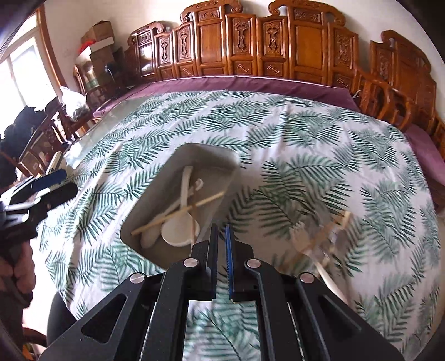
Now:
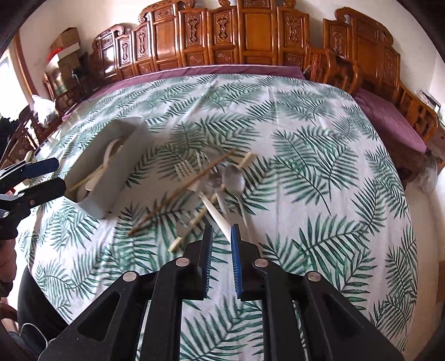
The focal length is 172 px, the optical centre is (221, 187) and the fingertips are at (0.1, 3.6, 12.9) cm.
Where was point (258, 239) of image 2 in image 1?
[354, 298]
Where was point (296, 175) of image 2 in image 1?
[379, 236]
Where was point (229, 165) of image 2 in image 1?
[337, 230]
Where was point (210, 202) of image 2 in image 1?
[322, 267]
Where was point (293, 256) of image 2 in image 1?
[373, 308]
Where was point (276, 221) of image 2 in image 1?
[366, 281]
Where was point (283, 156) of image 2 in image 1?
[371, 216]
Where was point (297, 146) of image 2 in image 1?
[379, 204]
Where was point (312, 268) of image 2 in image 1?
[381, 316]
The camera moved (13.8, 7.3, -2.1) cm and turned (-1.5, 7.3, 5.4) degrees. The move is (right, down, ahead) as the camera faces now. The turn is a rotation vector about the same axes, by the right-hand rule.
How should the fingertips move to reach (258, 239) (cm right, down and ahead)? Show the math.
Same point in image 1: (354, 298)
Lens distortion: too large to triangulate
Estimated depth ~ 19.6 cm
Right of the camera ~ 4.4 cm
Down from the camera ~ 6.2 cm
Offset = (right, down, depth) - fingertips = (4.4, 6.2, 19.6) - (0.1, 3.6, 12.9) = (4.3, 2.6, 6.7) cm
Would closing now pinch that exact spot? no
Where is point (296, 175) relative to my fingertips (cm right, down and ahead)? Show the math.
Same point in image 1: (379, 236)
Lens distortion: too large to triangulate
Estimated depth ~ 24.5 cm
Right of the camera ~ 11.4 cm
Down from the camera ~ -1.9 cm
Offset = (right, down, depth) - fingertips = (11.4, -1.9, 24.5) - (0.1, 3.6, 12.9) = (11.3, -5.5, 11.6) cm
Would closing now pinch that exact spot? no
